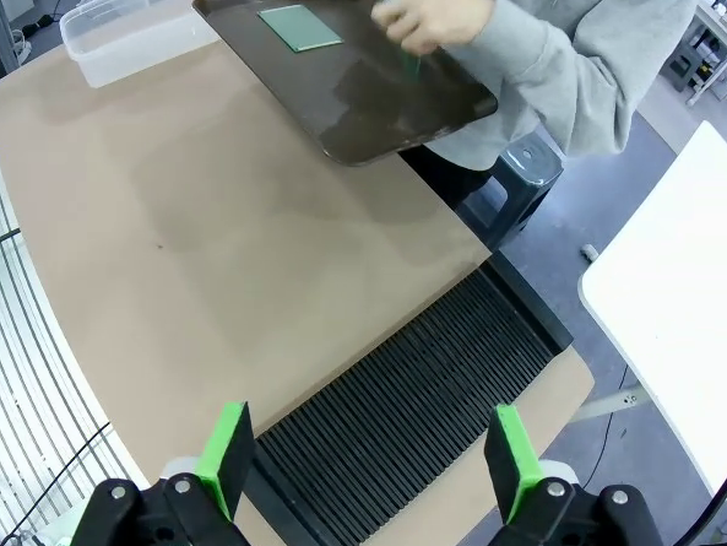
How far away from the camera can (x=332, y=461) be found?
1.614 feet

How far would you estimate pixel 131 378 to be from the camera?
497 millimetres

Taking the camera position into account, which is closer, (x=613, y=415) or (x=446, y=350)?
(x=446, y=350)

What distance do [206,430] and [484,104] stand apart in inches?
21.87

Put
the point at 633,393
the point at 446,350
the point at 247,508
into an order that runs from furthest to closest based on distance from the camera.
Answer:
the point at 633,393 → the point at 446,350 → the point at 247,508

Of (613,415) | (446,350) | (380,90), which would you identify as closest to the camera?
(380,90)

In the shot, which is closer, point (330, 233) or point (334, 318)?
point (334, 318)

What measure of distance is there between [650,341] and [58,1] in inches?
135.21

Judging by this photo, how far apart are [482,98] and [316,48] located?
0.237m

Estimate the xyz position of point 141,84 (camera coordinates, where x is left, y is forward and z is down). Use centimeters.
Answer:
(41.3, 69.8, -35.8)

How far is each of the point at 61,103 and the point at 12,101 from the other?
13.9 cm

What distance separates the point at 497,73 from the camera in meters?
0.592

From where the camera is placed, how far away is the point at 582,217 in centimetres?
195.0

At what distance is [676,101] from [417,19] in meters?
3.836

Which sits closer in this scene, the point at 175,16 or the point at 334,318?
the point at 334,318

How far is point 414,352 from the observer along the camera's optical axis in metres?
0.572

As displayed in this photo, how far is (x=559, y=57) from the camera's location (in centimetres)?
41.7

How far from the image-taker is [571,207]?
1.961 metres

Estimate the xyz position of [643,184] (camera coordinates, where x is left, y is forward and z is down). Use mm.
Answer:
(-1657, 2206, -539)

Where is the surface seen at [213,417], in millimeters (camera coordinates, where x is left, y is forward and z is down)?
(185, 501, 178)

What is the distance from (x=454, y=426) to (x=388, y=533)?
16.3cm

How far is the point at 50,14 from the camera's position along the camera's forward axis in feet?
6.244

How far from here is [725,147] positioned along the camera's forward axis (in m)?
1.079
